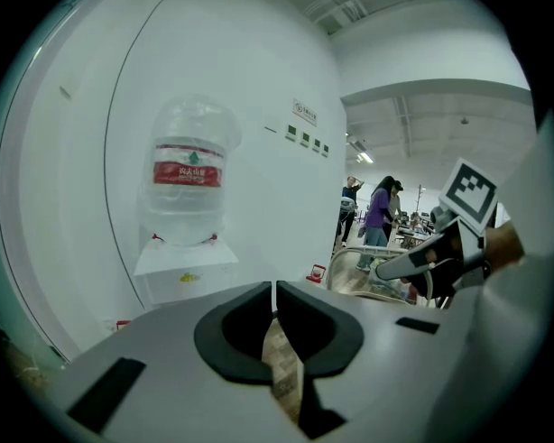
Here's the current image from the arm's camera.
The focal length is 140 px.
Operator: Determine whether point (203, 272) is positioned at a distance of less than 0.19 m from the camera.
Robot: No
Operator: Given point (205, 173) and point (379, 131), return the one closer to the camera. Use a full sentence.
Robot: Between point (205, 173) and point (379, 131), the one that comes first in depth is point (205, 173).
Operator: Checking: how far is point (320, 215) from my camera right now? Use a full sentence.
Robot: From the look of it, point (320, 215) is 1.082 m from the camera.
